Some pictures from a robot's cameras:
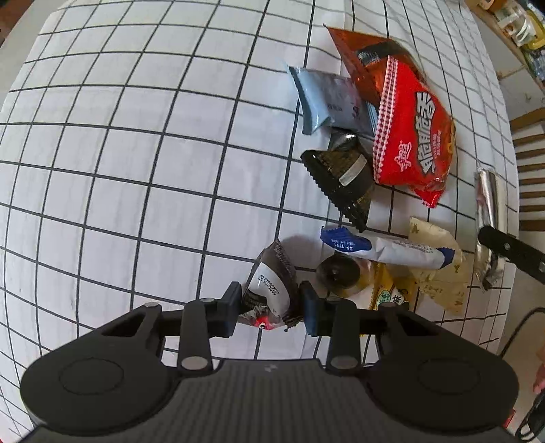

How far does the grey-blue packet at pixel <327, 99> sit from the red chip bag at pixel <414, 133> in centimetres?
6.7 centimetres

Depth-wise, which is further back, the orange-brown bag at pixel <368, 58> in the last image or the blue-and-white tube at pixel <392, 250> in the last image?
The orange-brown bag

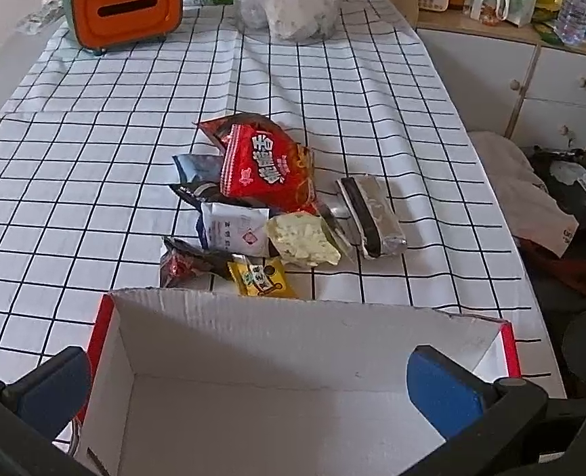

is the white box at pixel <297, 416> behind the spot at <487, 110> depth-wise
No

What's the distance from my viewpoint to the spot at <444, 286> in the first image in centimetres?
14.4 centimetres

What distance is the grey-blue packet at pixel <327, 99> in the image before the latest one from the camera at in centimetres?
16.3 centimetres

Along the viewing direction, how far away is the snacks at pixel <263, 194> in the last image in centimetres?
50.9 centimetres

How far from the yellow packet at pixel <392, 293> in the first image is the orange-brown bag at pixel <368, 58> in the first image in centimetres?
17.9 centimetres

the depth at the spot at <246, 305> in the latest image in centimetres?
33.0 centimetres

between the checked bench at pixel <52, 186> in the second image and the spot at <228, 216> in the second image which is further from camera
The checked bench at pixel <52, 186> in the second image

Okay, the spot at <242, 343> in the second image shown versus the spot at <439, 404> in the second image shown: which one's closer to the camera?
The spot at <439, 404> in the second image shown

